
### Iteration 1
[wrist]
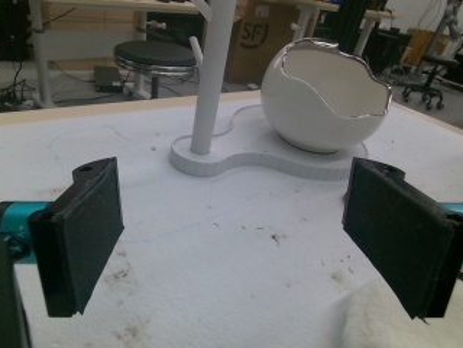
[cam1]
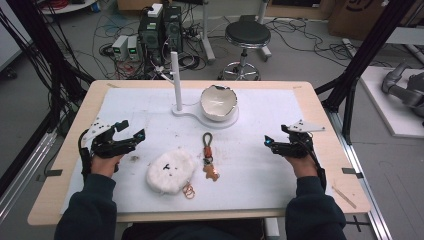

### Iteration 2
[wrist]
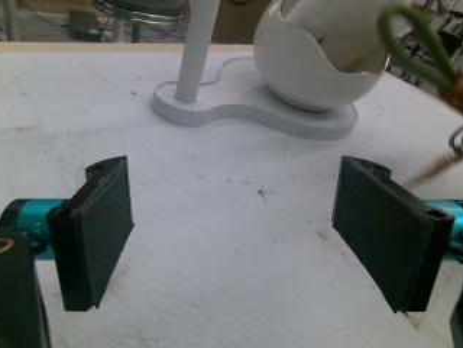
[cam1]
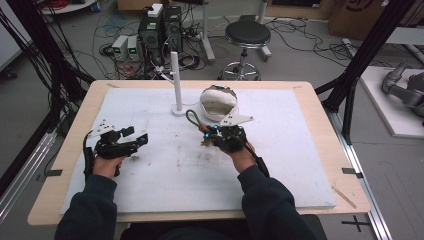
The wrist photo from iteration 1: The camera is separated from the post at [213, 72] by 27.0 centimeters.
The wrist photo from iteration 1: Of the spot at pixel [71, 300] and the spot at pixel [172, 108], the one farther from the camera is the spot at pixel [172, 108].

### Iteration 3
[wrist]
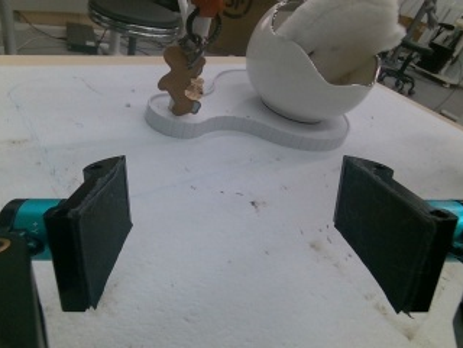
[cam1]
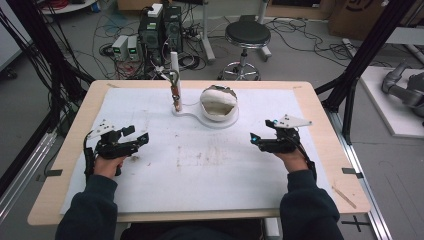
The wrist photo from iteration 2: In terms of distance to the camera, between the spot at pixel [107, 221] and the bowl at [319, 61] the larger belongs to the bowl at [319, 61].
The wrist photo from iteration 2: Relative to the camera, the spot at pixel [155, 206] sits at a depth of 19.6 centimeters.
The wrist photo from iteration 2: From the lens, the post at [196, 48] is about 25.7 centimeters away.
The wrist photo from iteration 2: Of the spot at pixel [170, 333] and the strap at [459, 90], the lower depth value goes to the spot at pixel [170, 333].
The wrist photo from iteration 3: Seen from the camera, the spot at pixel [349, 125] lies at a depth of 38.9 centimeters.
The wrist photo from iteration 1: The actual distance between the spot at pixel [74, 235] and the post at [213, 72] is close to 22.9 centimeters.
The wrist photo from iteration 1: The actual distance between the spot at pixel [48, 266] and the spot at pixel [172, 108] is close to 38.3 centimeters.
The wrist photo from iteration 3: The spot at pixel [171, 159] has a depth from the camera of 25.2 centimeters.
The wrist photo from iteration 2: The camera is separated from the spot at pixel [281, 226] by 21.7 centimeters.
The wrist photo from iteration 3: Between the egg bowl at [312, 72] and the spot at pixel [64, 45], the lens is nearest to the egg bowl at [312, 72].
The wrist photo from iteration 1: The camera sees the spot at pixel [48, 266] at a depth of 6.2 centimeters.
